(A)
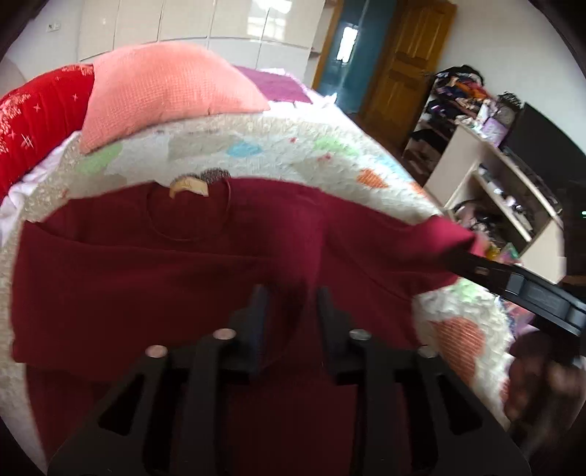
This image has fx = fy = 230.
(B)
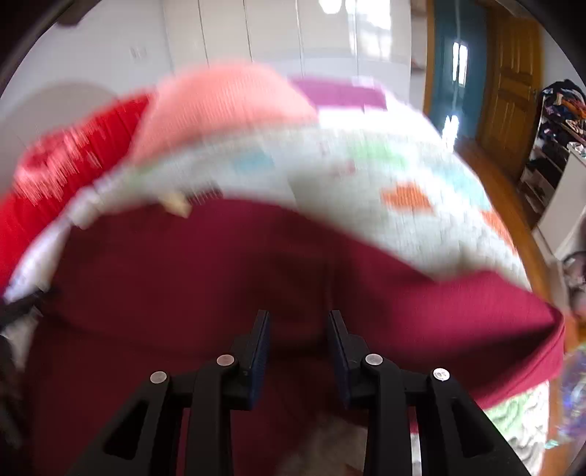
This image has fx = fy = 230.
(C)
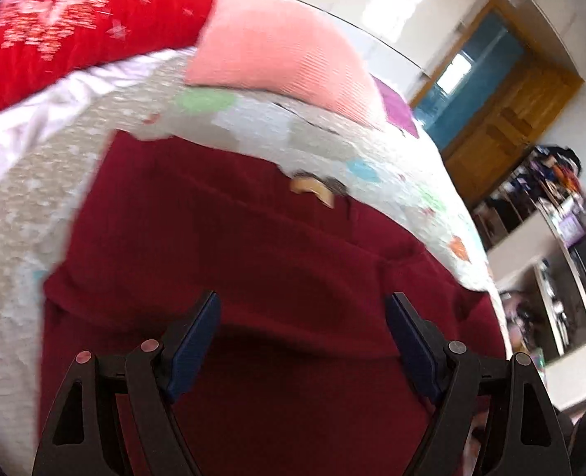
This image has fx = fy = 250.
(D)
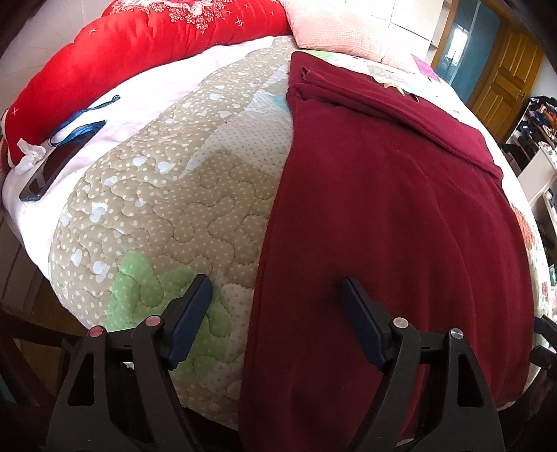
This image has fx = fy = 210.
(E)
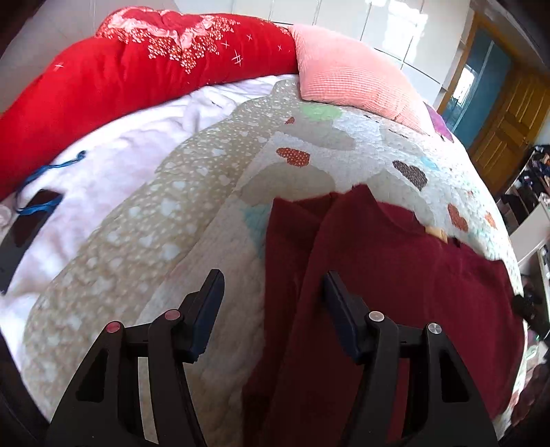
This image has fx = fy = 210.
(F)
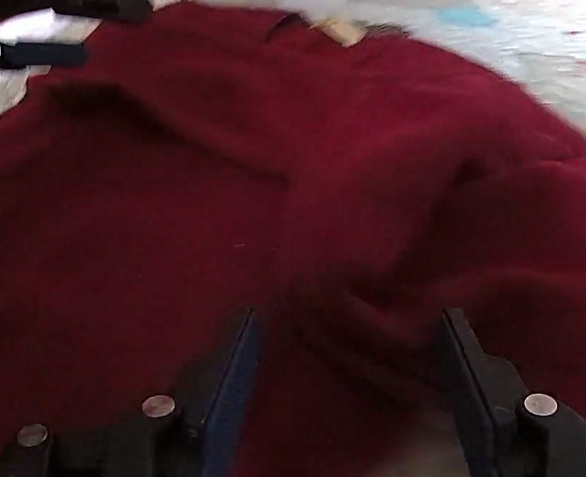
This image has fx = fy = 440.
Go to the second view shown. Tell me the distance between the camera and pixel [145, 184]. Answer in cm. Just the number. 32.6
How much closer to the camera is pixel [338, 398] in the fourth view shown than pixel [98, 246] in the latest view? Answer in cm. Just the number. 11.8
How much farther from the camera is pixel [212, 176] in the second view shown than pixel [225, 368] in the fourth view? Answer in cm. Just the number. 20.0
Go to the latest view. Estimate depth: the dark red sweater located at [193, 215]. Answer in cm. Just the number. 21.0
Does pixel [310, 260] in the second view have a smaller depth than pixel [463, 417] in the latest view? No
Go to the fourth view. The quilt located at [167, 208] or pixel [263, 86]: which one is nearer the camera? quilt located at [167, 208]
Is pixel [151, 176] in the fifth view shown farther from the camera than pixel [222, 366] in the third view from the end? Yes
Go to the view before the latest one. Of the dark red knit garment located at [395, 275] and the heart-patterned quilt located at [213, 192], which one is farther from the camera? heart-patterned quilt
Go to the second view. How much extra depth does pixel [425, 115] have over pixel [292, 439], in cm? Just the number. 176.2
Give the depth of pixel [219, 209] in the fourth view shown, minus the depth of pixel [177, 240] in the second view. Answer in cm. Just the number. -6.4
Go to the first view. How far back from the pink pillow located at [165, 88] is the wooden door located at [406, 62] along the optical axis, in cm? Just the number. 146.9
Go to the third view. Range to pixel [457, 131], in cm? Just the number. 262.0
